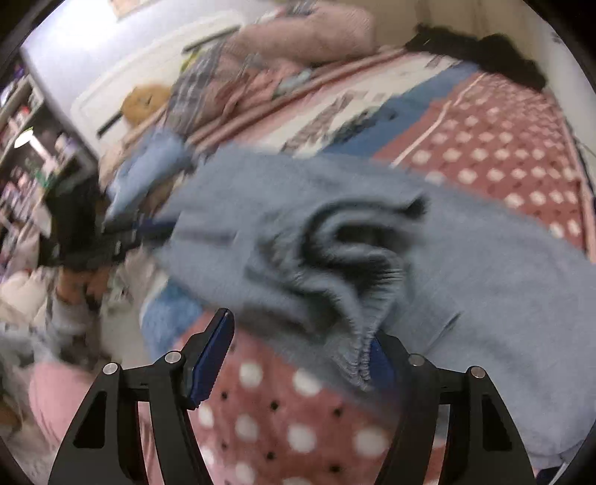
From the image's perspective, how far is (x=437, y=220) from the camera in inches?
6.14

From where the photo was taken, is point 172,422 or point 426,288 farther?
point 426,288

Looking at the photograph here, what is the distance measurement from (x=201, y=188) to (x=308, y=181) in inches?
6.07

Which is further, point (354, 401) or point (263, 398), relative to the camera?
point (263, 398)

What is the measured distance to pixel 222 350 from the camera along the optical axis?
3.71 inches

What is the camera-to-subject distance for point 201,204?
0.267 m

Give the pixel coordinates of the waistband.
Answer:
(357,358)

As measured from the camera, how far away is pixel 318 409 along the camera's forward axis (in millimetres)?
119

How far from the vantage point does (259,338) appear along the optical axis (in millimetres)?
164

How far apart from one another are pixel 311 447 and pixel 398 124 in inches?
14.97

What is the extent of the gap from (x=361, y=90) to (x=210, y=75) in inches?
20.22

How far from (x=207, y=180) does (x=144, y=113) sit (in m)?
1.358

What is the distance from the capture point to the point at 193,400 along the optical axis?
58 mm

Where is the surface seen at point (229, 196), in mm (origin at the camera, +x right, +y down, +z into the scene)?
(-75, -67, 258)

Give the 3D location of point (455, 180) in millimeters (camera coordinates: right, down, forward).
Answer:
(164, -74, 180)

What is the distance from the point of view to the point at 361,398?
0.115 metres

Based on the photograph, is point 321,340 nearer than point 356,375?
No

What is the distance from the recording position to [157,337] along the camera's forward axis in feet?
0.675
